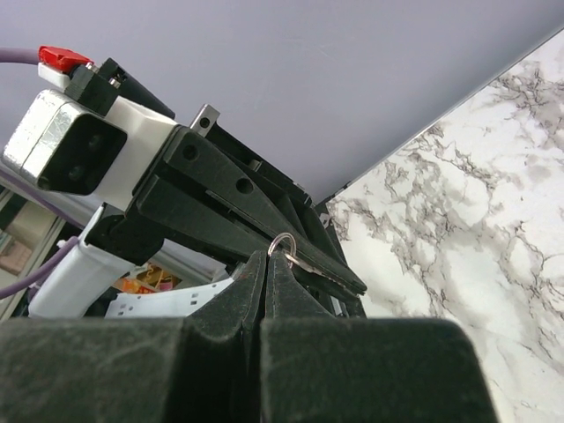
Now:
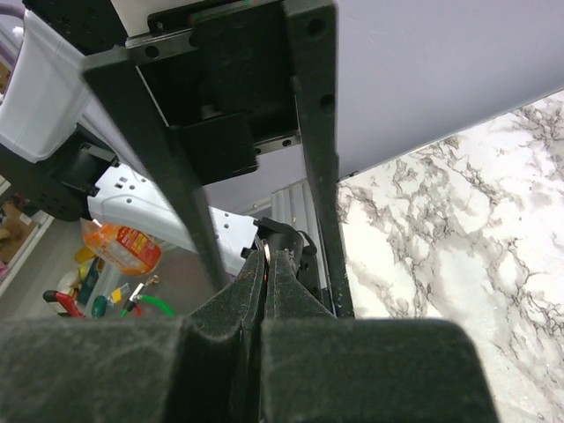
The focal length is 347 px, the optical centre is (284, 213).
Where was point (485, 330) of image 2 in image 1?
[510, 331]
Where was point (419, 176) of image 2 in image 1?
[411, 174]
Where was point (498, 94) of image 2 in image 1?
[471, 70]
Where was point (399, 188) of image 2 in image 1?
[393, 191]
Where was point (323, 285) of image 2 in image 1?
[338, 311]
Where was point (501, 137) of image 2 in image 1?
[484, 113]
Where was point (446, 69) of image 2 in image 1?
[410, 60]
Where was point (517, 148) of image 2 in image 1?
[503, 122]
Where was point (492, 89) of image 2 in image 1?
[463, 66]
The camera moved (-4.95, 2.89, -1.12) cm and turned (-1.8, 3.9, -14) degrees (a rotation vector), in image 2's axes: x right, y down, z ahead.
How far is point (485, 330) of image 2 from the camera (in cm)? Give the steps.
Match in image 1: (510, 331)
Lens distortion: small
Without the rotation = (510, 331) rotated by (1.8, -3.9, 14) degrees = (444, 361)
Parallax in x = 444 − 485 = -41 px
Pixels from centre = 444 − 284 = 160 px
Depth = (focal length × move right − pixels from centre × move ahead) ÷ parallax = (347 × (-4.95) − 160 × (-1.12)) ÷ (-41) = (-1717.65 − (-179.2)) ÷ (-41) = -1538.45 ÷ (-41) = 37.5 cm
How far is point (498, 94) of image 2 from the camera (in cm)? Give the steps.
Match in image 1: (471, 70)
Lens distortion: small
Without the rotation = (471, 70) rotated by (1.8, -3.9, 14) degrees = (473, 108)
Parallax in x = 473 − 498 = -25 px
Pixels from centre = 473 − 284 = 189 px
Depth = (focal length × move right − pixels from centre × move ahead) ÷ parallax = (347 × (-4.95) − 189 × (-1.12)) ÷ (-25) = (-1717.65 − (-211.68)) ÷ (-25) = -1505.97 ÷ (-25) = 60.2 cm
